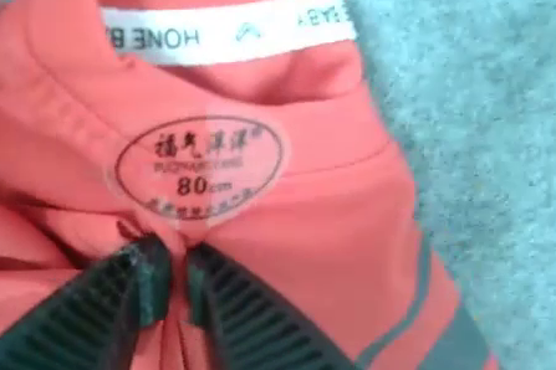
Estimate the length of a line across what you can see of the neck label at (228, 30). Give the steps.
Physical span ~ 1.2 cm
Edges: (227, 6), (231, 63)
Apparent span = sqrt((231 - 227)**2 + (63 - 6)**2) = 57 px
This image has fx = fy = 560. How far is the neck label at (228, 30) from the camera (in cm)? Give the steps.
Depth = focal length * physical span / apparent span = 560 * 1.2 / 57 = 11.8 cm
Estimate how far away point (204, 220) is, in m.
0.132
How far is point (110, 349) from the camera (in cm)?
9.6
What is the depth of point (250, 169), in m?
0.127
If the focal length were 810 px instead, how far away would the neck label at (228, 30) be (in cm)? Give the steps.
Depth = focal length * physical span / apparent span = 810 * 1.2 / 57 = 17.1 cm
